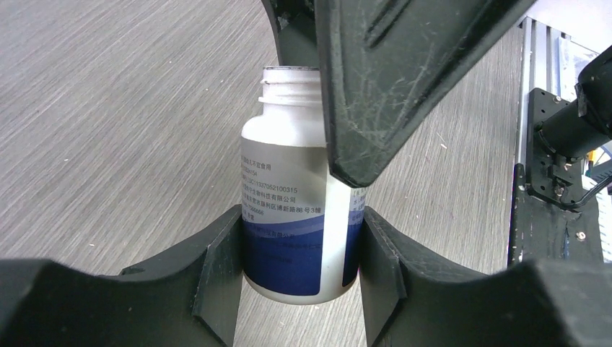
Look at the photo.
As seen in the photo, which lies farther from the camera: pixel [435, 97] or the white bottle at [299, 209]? the white bottle at [299, 209]
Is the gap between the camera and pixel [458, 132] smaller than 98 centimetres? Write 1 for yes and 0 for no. 1
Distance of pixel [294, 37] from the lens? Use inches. 6.0 inches
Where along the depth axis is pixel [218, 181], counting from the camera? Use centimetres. 30.6 centimetres
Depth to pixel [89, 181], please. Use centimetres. 28.0 centimetres
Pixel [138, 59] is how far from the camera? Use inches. 14.0 inches
